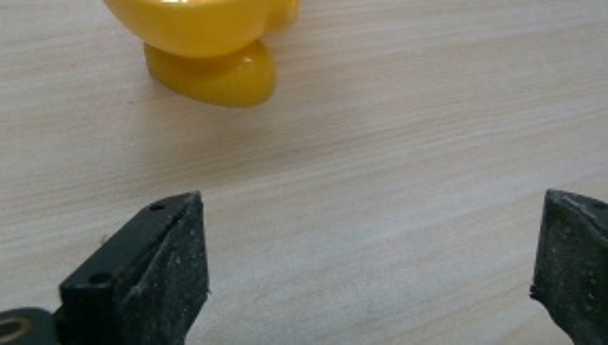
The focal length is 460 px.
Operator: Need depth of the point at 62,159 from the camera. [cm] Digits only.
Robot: 16.2
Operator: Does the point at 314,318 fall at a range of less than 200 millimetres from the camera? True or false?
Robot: True.
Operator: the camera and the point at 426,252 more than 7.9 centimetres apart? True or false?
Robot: True.
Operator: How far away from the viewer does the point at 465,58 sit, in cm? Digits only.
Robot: 21.6
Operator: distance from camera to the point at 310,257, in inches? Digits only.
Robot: 5.7
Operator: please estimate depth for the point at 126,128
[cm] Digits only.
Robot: 17.3
